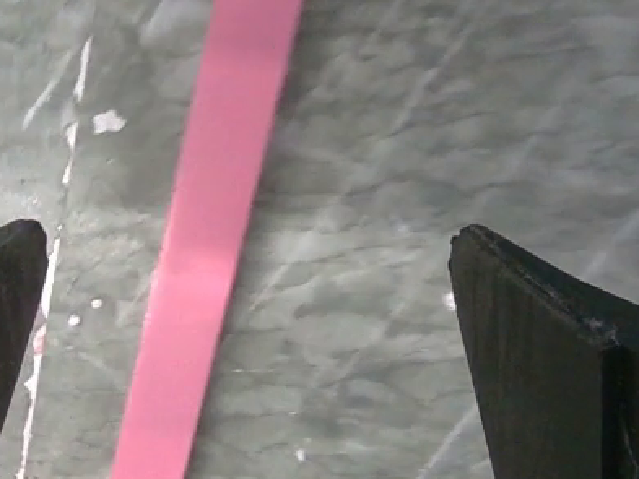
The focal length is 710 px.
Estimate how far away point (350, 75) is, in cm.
19.0
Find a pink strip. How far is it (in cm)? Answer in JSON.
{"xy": [207, 216], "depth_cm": 19.9}
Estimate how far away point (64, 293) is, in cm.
20.4
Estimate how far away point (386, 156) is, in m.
0.20
